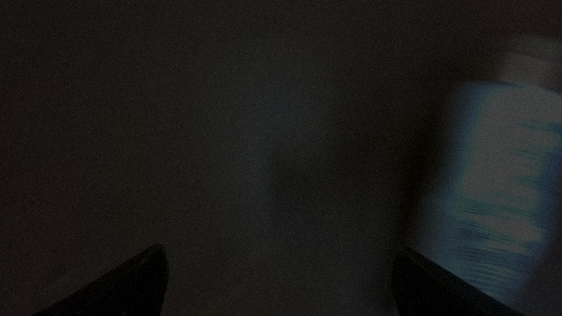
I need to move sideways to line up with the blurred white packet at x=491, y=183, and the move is 4.8 in right.
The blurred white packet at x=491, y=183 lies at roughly 6.3 in from the camera.
